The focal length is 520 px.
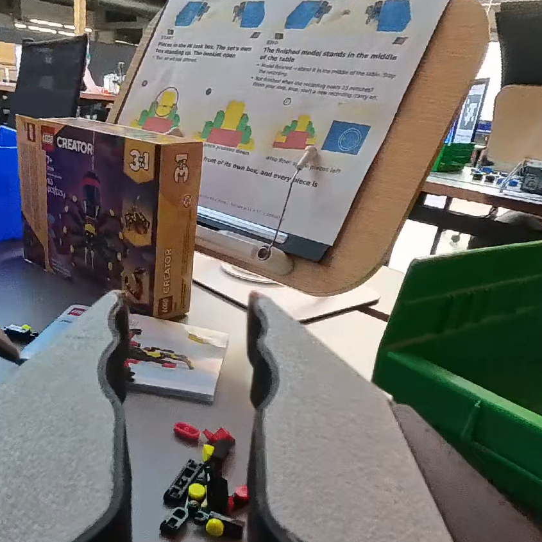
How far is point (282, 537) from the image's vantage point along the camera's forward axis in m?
0.07

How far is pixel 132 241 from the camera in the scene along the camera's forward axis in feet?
1.33

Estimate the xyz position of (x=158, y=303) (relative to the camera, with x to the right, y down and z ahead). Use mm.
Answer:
(-95, 26, 410)

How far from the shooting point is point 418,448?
0.283 feet

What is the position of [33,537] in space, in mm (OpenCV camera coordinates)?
(-32, 35, 60)

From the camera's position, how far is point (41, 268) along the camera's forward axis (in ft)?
1.62

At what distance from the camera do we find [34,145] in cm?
45.7

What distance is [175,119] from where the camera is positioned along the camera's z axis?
50.9 cm

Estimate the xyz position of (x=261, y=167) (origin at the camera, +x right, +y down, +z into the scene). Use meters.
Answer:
(-0.014, -0.083, 0.446)

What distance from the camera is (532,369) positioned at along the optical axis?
0.44 metres

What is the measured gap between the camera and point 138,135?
39.9 centimetres

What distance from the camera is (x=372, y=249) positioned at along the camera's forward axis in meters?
0.39
